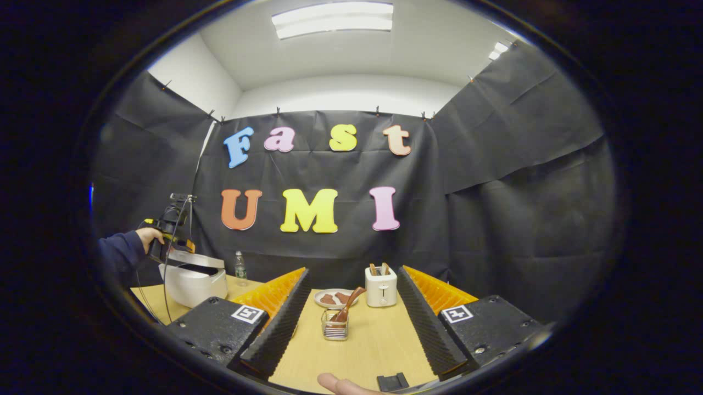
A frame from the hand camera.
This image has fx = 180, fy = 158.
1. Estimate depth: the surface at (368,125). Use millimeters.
It's roughly 1244 millimeters from the lens.
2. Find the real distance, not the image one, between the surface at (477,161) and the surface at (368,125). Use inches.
33 inches
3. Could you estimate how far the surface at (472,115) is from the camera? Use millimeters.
I'd say 754 millimeters.
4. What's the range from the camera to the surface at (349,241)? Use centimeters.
Roughly 104 centimeters from the viewpoint.
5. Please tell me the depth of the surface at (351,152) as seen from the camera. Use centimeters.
I'd say 118 centimeters.
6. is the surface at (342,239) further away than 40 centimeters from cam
yes
